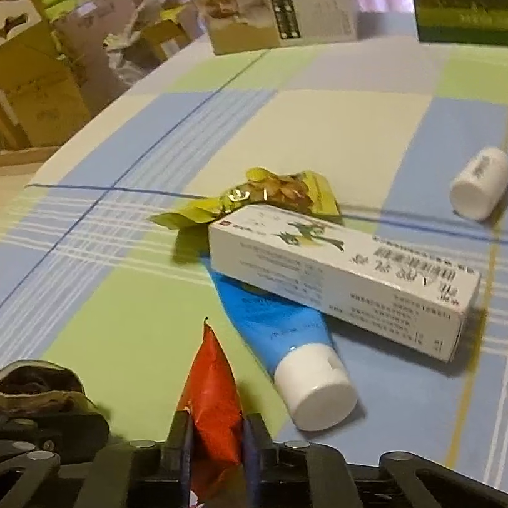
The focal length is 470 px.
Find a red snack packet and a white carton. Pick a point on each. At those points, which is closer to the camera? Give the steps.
Red snack packet: pixel (216, 404), depth: about 13.8 cm
White carton: pixel (342, 273), depth: about 19.1 cm
Comparison: 13.8 < 19.1
Closer: red snack packet
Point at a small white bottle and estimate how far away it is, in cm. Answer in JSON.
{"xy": [480, 184], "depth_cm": 21.8}
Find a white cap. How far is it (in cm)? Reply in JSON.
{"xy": [315, 388], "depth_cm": 16.6}
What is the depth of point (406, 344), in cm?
18.6
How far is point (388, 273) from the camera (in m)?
0.185
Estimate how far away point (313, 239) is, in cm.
21.0
